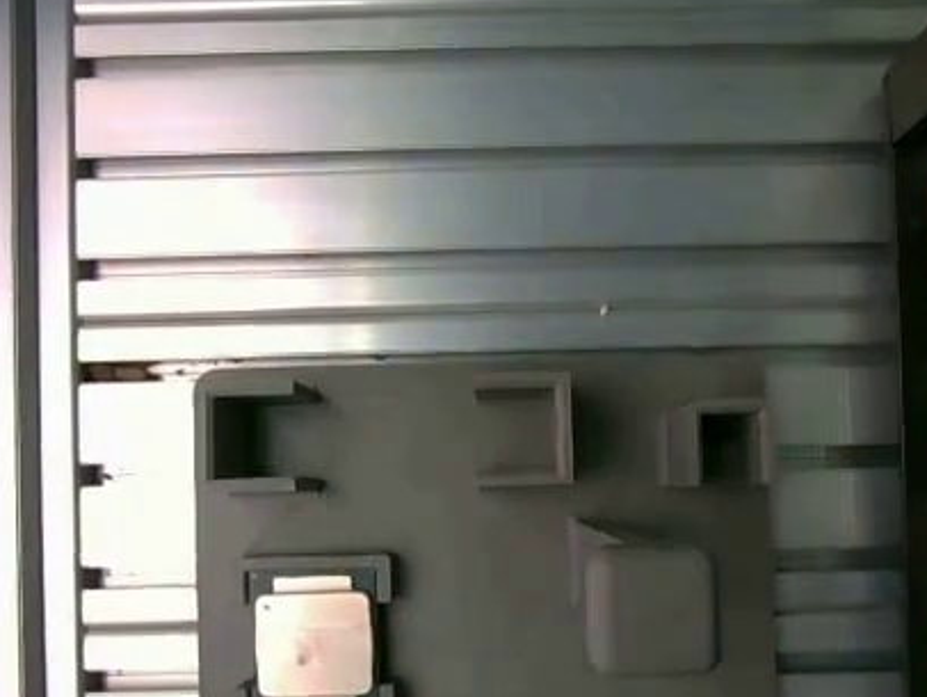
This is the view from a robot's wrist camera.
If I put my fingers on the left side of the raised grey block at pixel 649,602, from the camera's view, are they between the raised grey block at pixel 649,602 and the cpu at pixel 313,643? Yes.
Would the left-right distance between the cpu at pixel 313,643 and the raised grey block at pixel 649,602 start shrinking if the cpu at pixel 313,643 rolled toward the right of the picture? Yes.
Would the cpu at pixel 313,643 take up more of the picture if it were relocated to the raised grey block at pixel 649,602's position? Yes.
